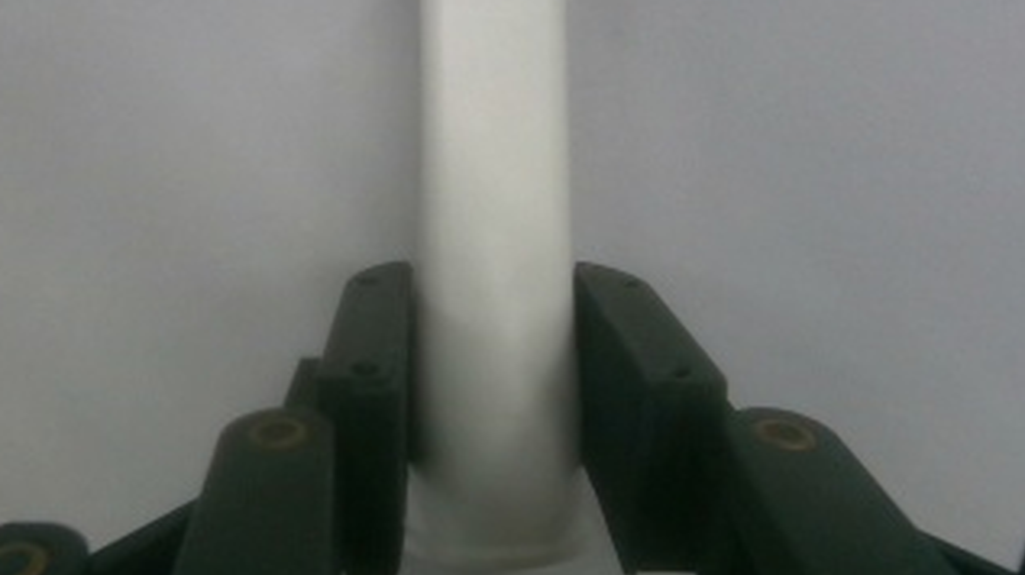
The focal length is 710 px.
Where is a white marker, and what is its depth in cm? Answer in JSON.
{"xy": [496, 208], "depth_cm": 7.5}
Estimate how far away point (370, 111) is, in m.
0.111
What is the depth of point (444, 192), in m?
0.076
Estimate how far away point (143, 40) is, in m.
0.110
